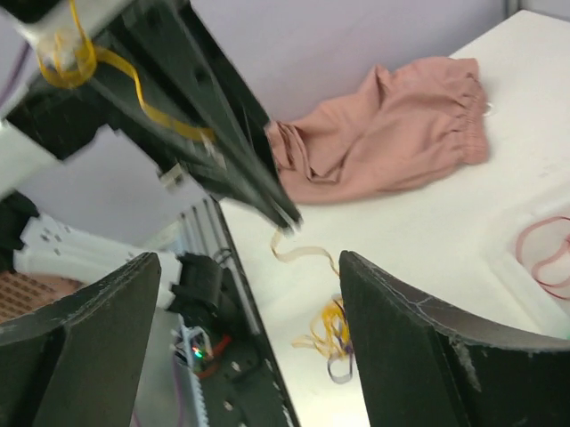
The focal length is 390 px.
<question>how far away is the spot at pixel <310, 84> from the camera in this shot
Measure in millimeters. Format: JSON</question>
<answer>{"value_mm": 763}</answer>
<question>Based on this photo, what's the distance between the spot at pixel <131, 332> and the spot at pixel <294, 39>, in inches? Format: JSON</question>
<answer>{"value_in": 27.0}</answer>
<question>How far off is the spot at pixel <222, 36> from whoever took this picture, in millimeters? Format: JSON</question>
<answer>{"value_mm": 648}</answer>
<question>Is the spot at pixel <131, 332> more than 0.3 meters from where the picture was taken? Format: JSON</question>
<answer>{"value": false}</answer>
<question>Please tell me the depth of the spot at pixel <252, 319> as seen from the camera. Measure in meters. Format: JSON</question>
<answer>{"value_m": 0.598}</answer>
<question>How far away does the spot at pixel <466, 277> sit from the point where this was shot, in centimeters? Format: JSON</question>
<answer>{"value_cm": 50.9}</answer>
